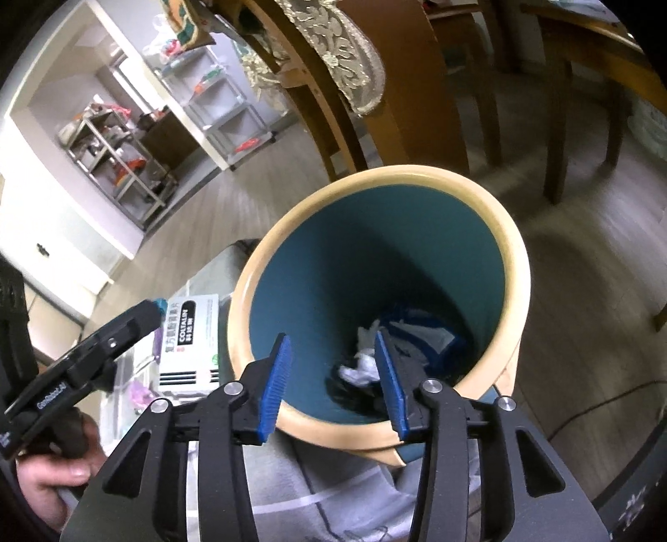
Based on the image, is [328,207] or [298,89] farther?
[298,89]

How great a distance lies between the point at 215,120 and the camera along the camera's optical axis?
1.271 meters

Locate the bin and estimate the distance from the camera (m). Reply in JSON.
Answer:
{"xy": [511, 259], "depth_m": 0.143}

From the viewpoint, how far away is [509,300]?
5.18 inches

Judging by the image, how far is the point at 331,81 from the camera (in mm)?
306

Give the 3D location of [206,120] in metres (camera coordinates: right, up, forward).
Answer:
(-0.803, 0.981, 1.256)

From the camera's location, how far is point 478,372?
11.7 cm

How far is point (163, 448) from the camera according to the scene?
0.047 m

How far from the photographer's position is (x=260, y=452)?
0.574 feet

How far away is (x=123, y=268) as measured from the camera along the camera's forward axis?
1717 millimetres

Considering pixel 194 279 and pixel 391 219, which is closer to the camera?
pixel 391 219

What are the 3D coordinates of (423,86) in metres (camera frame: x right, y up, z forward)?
(0.096, 0.202, 0.208)

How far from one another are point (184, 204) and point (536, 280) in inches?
78.10

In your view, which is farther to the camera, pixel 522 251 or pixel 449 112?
pixel 449 112

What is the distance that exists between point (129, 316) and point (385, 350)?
138 mm

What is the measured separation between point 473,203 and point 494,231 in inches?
1.33

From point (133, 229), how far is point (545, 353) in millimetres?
2687

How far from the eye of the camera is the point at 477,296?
0.860 feet
